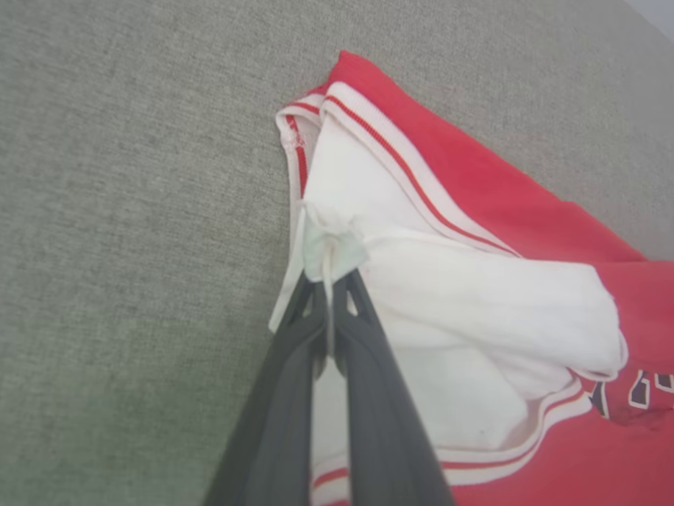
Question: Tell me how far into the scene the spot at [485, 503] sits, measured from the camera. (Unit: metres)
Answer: 0.147 metres

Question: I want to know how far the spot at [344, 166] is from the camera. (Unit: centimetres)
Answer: 14.8 centimetres

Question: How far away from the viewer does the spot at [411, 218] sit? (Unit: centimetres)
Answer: 15.7 centimetres

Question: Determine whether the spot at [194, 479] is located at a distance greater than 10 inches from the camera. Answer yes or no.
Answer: No

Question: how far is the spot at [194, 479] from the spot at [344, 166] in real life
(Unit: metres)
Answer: 0.126 metres

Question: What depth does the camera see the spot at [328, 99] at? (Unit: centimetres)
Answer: 14.8 centimetres

